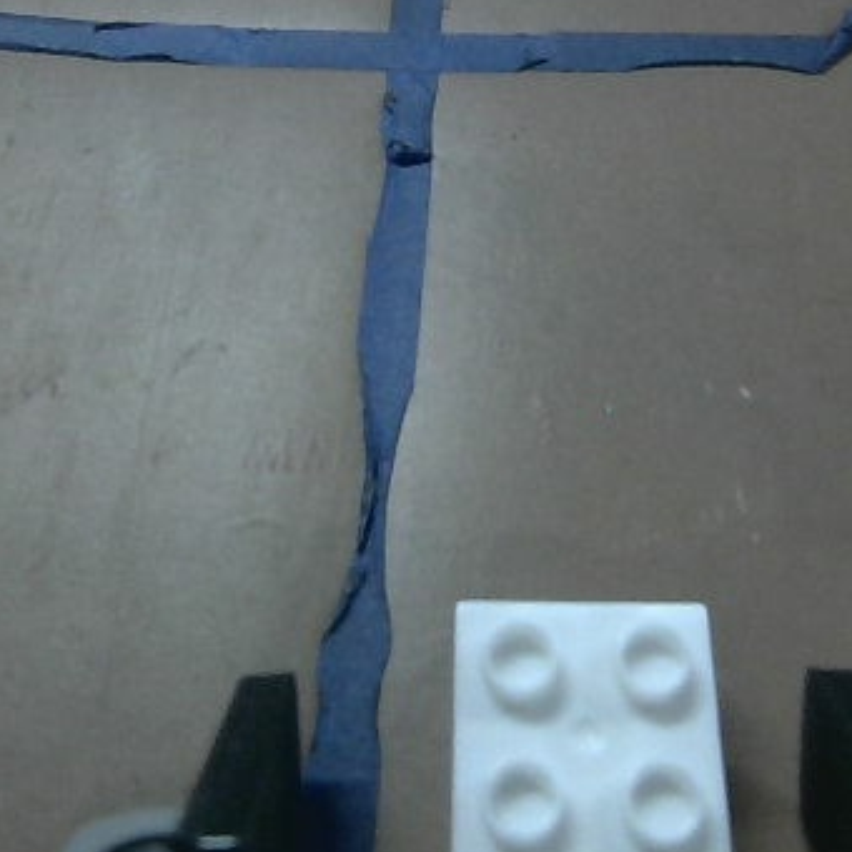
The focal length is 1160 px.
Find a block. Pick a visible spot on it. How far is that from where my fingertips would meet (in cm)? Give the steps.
Where the fingertips would meet: at (549, 735), depth ~ 16.0 cm
Block: at (587, 785), depth ~ 13.3 cm
Ahead = object depth - fingertip depth = 13.3 - 16.0 = -2.7 cm
Right of the fingertips ~ 0.3 cm
Down from the fingertips ~ -0.4 cm
Total distance = sqrt(ahead**2 + right**2 + down**2) = sqrt((-2.7)**2 + 0.3**2 + (-0.4)**2) = 2.7 cm
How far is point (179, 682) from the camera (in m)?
0.162
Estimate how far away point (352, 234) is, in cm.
20.1
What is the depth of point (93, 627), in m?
0.166
